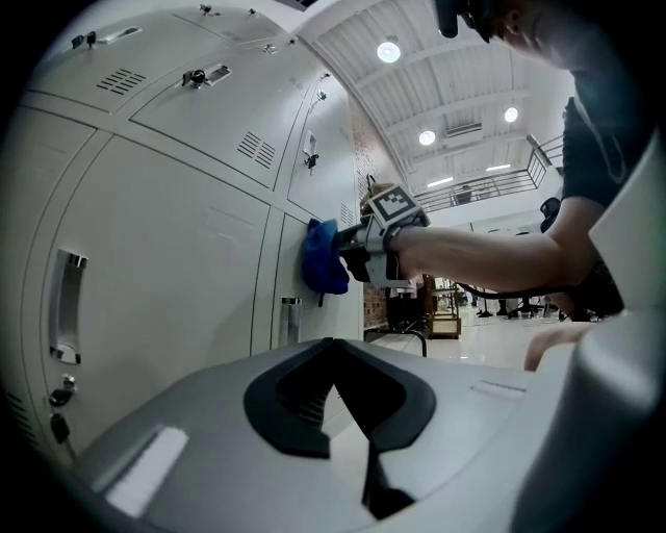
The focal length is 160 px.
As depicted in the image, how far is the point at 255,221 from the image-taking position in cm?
21.9

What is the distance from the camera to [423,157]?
125.03 inches

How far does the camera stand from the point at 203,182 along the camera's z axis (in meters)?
0.158

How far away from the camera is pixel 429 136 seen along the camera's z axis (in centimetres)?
279.8

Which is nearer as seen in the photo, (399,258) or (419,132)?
(399,258)

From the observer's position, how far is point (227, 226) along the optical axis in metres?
0.184

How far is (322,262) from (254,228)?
4.71 inches

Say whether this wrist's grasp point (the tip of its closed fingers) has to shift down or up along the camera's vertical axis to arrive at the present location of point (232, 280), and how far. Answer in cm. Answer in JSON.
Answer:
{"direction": "up", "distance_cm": 3.3}

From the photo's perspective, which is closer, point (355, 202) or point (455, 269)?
point (455, 269)

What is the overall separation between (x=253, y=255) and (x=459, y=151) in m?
4.980

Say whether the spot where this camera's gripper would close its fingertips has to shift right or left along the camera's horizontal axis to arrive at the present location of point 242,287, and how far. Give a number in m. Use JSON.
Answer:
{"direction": "left", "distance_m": 0.129}

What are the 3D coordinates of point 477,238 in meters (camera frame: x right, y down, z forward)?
(0.189, -0.035, 0.164)

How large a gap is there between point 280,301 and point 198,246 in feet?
0.454

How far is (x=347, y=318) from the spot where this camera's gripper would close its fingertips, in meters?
0.271

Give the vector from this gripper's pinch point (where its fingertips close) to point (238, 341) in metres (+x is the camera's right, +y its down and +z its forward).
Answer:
(-0.130, 0.046, 0.063)

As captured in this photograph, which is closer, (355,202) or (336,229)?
(336,229)

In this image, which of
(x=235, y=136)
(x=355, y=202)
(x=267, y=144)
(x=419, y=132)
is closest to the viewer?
(x=235, y=136)

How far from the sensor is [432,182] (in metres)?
3.509

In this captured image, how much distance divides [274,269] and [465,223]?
3596mm

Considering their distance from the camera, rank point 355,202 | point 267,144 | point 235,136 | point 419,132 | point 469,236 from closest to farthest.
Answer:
point 469,236, point 235,136, point 267,144, point 355,202, point 419,132

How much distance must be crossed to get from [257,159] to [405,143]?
439.8 centimetres

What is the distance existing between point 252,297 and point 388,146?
4624 mm

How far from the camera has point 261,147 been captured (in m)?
0.238

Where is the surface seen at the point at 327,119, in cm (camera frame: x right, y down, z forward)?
(-2.4, -55.6, 47.0)

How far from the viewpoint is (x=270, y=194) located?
0.246m

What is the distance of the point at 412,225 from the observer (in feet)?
0.719

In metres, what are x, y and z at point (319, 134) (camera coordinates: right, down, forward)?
(-0.043, -0.410, 0.410)
